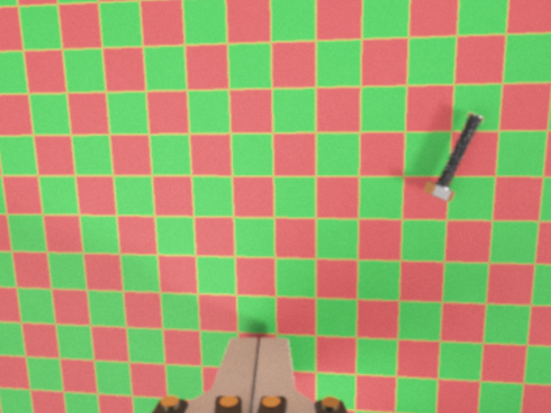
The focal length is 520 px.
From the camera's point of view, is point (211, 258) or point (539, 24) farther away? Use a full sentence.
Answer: Comparing point (539, 24) with point (211, 258), the object at greater depth is point (211, 258).
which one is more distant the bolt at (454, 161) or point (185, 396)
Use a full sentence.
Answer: Between the bolt at (454, 161) and point (185, 396), the object deeper in the scene is point (185, 396).
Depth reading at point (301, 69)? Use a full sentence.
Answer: From the lens, point (301, 69) is about 15.7 cm away.
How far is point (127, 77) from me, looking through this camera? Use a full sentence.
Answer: The camera is separated from point (127, 77) by 16.6 cm.
